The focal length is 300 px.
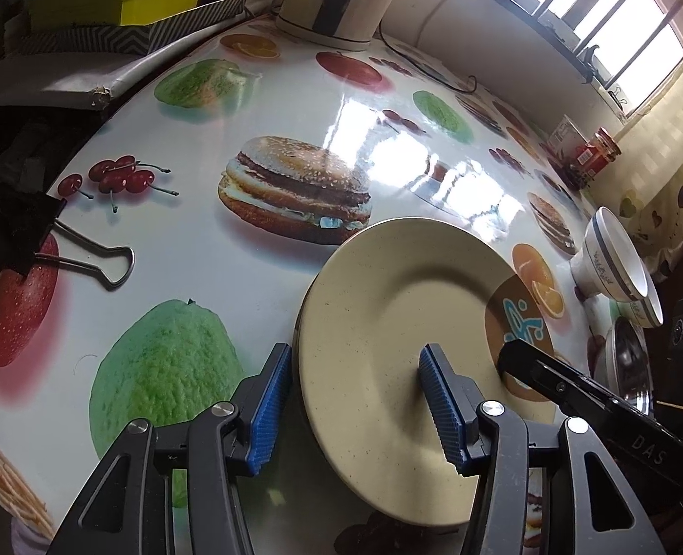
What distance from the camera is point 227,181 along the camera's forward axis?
160 mm

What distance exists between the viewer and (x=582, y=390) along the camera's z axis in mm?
96

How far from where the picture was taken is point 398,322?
13.0cm

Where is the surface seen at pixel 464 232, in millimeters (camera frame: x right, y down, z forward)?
(67, -24, 154)

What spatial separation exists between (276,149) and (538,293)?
237mm

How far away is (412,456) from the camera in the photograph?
10.1 cm

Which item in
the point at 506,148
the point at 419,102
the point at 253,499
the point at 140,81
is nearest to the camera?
the point at 253,499

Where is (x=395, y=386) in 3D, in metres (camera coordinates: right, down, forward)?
(0.022, 0.045, 0.117)

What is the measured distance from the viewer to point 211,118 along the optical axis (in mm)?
177

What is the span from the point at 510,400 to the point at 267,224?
16.0 centimetres

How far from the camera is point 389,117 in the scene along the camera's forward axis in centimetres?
25.6

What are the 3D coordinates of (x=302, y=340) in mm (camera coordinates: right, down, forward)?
(-14, 22, 102)

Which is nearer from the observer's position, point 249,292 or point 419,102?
point 249,292

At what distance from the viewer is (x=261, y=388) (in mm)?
89

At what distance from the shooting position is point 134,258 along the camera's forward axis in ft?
0.397

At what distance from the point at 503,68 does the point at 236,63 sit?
0.591 metres

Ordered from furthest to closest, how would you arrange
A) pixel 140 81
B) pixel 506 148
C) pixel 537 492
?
pixel 506 148 > pixel 140 81 > pixel 537 492

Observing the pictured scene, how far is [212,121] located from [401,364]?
0.194 m

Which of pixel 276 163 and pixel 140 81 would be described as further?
pixel 140 81

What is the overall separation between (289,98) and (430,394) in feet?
0.776

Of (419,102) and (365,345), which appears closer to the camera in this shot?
(365,345)

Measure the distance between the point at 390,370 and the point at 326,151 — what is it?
15.4 centimetres

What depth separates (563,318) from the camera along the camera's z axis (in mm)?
220
